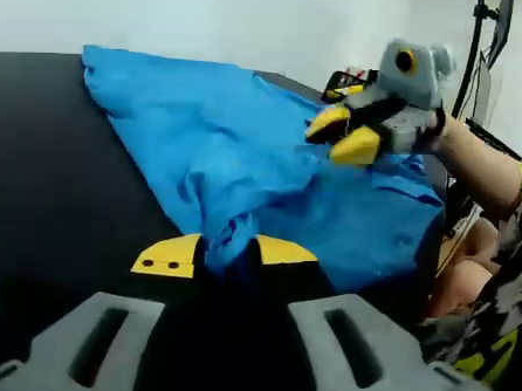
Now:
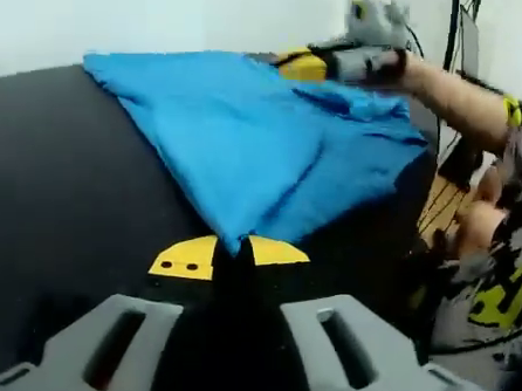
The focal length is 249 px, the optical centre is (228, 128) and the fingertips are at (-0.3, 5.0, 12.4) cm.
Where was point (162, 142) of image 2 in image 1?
[144, 154]
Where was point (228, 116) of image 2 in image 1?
[224, 138]
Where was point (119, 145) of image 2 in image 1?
[101, 150]
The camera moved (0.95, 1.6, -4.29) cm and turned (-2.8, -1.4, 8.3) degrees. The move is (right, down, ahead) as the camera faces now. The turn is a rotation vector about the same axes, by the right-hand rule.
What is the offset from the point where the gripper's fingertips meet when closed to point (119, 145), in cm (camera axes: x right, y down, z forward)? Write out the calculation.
Match in image 1: (101, 150)
Lens distortion: too large to triangulate
Estimated depth: about 20.4 cm
Right of the camera: about -9.5 cm
Down from the camera: about 1.5 cm
From the fingertips = (right, down, depth) - fingertips = (-9.5, 1.5, 20.4) - (-0.3, 5.0, 12.4) = (-9.2, -3.5, 8.0) cm
Is that point where the fingertips would close? no
